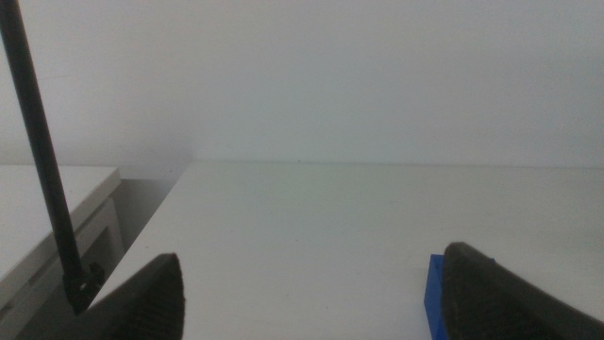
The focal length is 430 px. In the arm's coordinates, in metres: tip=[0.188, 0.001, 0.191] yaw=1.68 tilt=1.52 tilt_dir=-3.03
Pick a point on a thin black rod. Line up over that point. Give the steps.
Thin black rod: at (11, 22)
Spot straight below the gripper: below the picture
Error right in the picture ≈ -0.254 m
Error up in the picture ≈ 0.291 m
Picture right, in the arm's axes = (cos(yaw), sin(yaw)) = (cos(1.68), sin(1.68)) = (-0.109, 0.994)
Picture up, in the arm's axes = (-sin(yaw), cos(yaw)) = (-0.994, -0.109)
Move = error right · picture right + error up · picture up = -0.254 · (-0.109, 0.994) + 0.291 · (-0.994, -0.109) = (-0.262, -0.284) m
Goal = tip + move = (0.188, 0.001) + (-0.262, -0.284) = (-0.074, -0.283) m
Length of the move = √((-0.262)² + (-0.284)²) = 0.386 m
Lined up to begin with (within 0.02 m)? 0.386 ≥ 0.02, so no
